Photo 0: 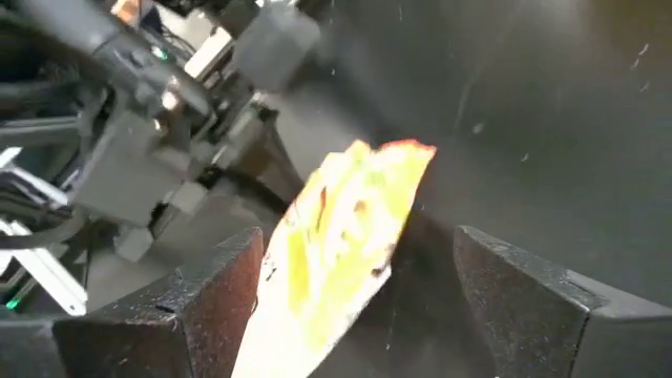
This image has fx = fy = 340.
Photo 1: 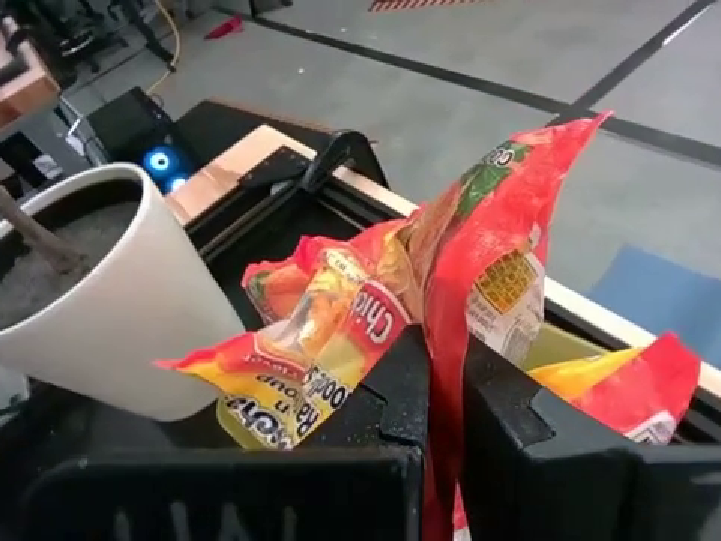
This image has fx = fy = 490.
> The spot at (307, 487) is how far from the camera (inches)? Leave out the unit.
1.4
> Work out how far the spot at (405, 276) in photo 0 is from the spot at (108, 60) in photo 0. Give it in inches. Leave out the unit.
7.2
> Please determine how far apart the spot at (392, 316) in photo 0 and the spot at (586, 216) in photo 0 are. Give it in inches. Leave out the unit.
4.0
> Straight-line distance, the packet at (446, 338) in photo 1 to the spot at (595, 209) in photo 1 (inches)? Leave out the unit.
59.2
